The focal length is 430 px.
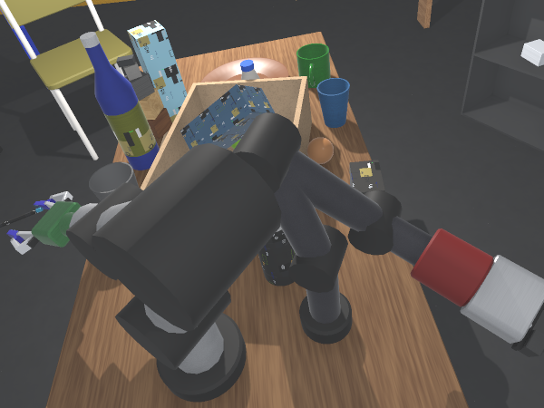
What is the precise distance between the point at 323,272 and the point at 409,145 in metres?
1.638

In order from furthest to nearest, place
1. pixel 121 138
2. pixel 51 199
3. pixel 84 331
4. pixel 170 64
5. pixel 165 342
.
pixel 170 64 → pixel 121 138 → pixel 51 199 → pixel 84 331 → pixel 165 342

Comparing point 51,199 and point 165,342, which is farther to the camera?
point 51,199

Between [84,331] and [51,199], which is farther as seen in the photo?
[51,199]

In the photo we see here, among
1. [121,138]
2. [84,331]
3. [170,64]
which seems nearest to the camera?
[84,331]

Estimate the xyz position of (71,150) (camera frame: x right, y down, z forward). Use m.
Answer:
(-1.127, -0.298, 2.385)

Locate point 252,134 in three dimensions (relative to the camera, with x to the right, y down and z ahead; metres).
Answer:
(-0.019, -0.067, 0.414)

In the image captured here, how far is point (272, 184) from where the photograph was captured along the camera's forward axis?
0.416 m

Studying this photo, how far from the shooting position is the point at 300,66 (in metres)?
1.077

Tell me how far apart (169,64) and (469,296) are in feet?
2.657

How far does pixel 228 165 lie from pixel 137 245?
0.283ft

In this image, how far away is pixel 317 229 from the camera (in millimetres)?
486

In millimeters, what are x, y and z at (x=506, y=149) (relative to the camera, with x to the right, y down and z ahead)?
(1020, -239, 1877)

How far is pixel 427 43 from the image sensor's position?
8.507 feet

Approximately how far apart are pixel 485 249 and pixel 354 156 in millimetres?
916

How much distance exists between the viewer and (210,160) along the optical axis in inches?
12.23

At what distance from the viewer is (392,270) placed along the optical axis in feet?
2.273

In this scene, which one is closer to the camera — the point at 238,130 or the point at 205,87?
the point at 238,130

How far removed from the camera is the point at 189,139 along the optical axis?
0.849 metres

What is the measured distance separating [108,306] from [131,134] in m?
0.365

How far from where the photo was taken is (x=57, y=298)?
168.0cm

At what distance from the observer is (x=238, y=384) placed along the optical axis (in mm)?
602

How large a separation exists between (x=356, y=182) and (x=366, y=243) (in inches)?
8.99
